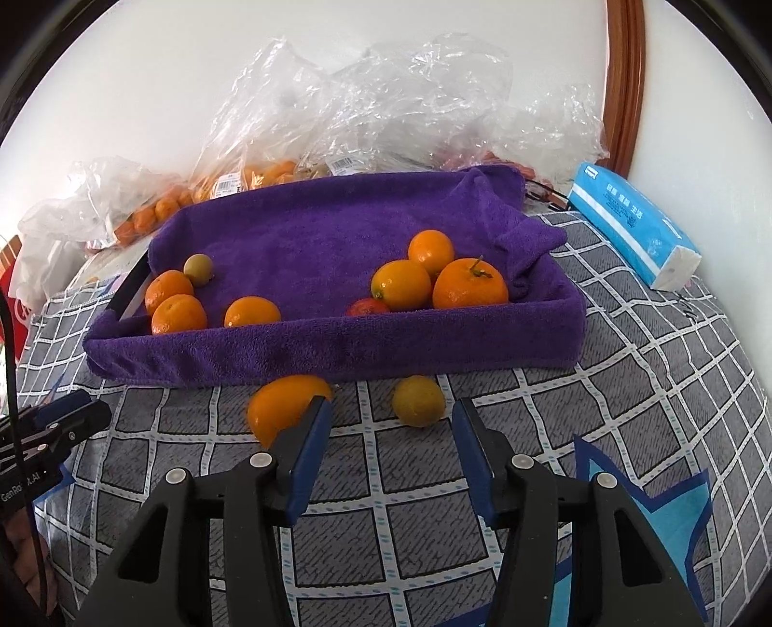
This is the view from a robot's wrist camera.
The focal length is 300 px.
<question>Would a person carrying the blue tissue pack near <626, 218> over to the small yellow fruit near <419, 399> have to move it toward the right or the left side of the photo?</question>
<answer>left</answer>
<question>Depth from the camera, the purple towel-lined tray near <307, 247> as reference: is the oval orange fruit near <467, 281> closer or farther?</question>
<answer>closer</answer>
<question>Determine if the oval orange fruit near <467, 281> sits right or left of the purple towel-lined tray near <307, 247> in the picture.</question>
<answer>right</answer>
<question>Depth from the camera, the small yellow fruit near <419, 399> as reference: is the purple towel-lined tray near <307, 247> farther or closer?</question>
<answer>farther</answer>
